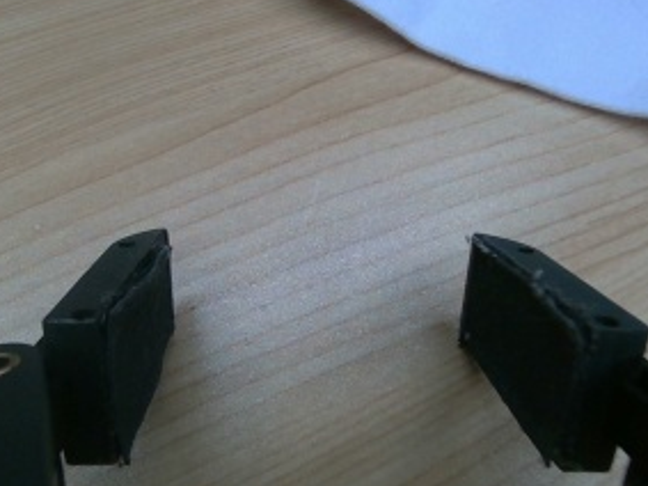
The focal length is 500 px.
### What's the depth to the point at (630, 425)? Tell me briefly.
From where the picture was taken, the point at (630, 425) is about 67 millimeters away.

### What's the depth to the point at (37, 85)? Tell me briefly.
From where the picture was taken, the point at (37, 85) is about 135 millimeters away.

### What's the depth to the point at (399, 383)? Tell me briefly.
From where the picture was taken, the point at (399, 383) is about 103 millimeters away.

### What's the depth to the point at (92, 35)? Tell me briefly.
From where the picture was taken, the point at (92, 35) is about 147 millimeters away.

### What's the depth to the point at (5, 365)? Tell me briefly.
From where the picture was taken, the point at (5, 365) is about 60 millimeters away.

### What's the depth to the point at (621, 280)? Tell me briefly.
From where the picture was taken, the point at (621, 280) is about 120 millimeters away.

